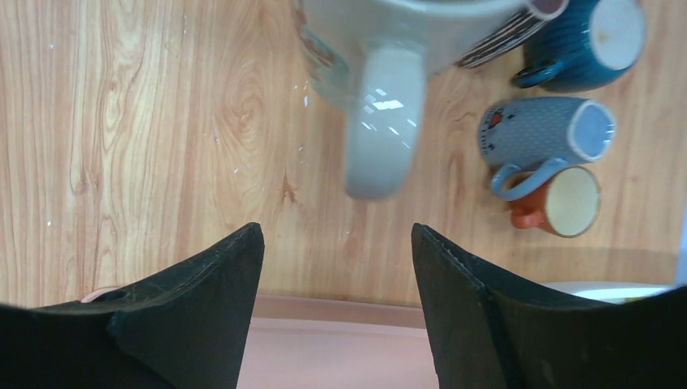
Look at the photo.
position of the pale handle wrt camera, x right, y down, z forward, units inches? 0.5, -0.9, 3.8
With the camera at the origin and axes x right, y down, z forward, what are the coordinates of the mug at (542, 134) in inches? 6.2, -1.8, 10.6
